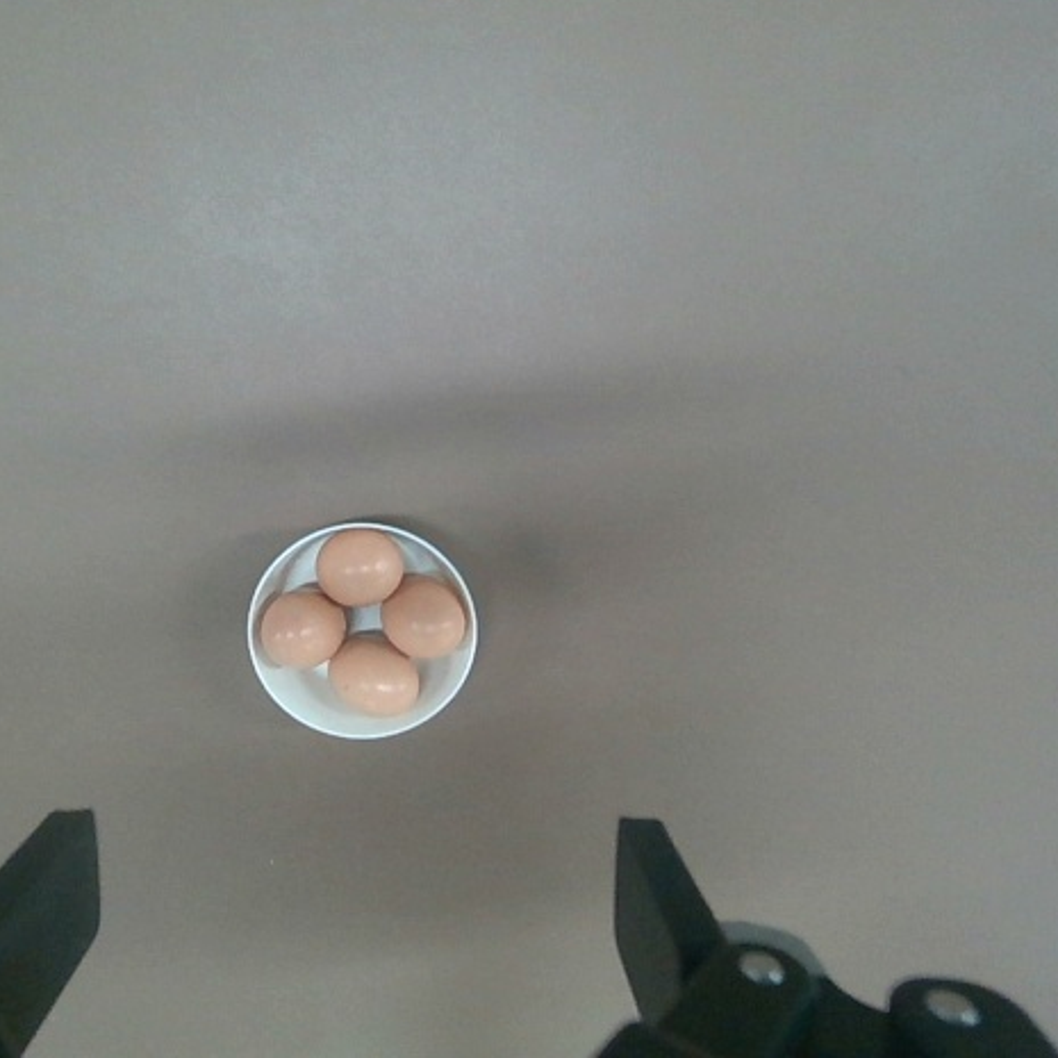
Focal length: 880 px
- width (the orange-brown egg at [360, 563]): 4 cm
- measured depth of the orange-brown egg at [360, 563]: 45 cm
